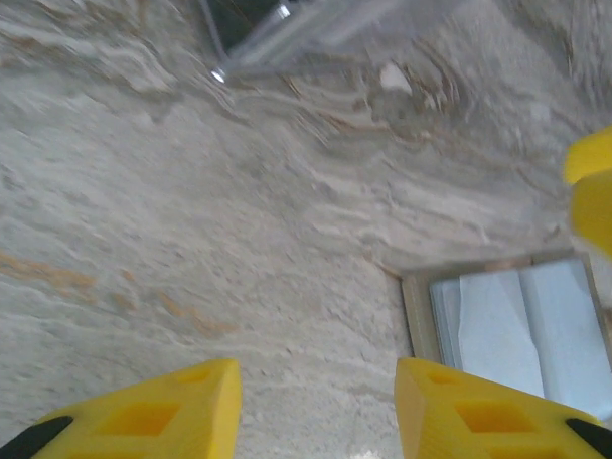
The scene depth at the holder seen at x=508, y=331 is 22cm.
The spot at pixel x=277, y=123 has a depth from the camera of 19cm.
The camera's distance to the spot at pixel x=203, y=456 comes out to 7cm.
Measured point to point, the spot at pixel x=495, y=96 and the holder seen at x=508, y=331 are 15cm apart.
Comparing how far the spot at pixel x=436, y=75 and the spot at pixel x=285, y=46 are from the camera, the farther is the spot at pixel x=436, y=75.
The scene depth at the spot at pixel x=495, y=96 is 26cm.
